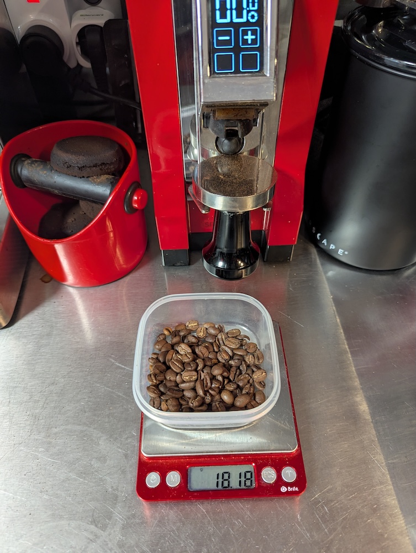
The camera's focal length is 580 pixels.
Prompt: Whats the length of the spent coffee puck at (87, 156)
(Unit: metres) Round it.
Response: 0.05 m

Prompt: Jaw opening for the red digital scale at (224, 457) (metres)? Round it.
Response: 0.10 m

Prompt: I'm wondering how far the spent coffee puck at (87, 156) is from the red digital scale at (224, 457). (Unit: metres) Round it.
Response: 0.23 m

